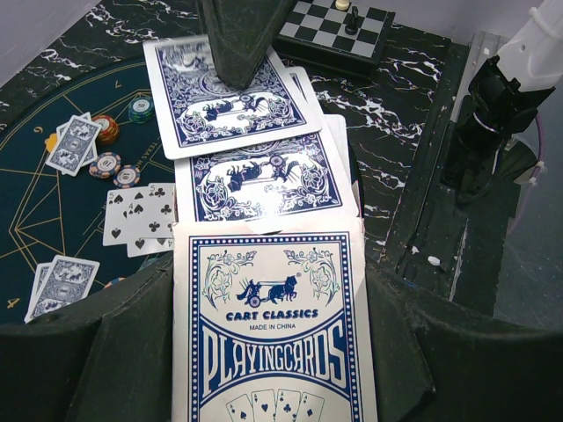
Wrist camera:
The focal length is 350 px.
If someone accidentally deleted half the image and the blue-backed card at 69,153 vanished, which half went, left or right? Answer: left
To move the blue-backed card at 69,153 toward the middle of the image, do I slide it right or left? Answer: right
